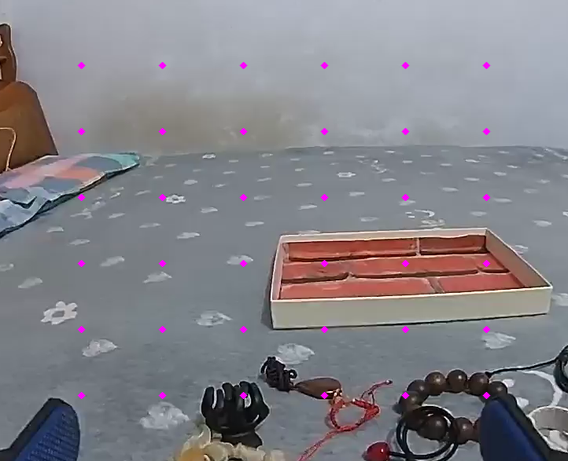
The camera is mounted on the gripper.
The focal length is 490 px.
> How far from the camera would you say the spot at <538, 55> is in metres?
1.65
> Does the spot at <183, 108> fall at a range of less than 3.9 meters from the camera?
Yes
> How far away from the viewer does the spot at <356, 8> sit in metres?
1.65
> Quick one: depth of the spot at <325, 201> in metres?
1.06
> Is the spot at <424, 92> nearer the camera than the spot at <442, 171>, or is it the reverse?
spot at <442, 171>
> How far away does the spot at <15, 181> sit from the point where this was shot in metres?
1.18
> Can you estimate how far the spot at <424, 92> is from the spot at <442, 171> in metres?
0.57
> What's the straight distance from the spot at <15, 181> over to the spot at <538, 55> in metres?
1.88
